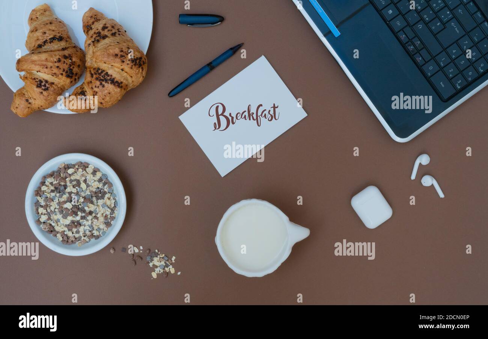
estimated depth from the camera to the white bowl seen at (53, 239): 25.3 in
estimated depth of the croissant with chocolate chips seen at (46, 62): 23.3 in
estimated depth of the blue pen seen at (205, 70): 25.9 in
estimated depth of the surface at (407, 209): 26.6 in
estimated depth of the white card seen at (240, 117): 26.2 in
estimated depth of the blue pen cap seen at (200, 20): 25.8 in
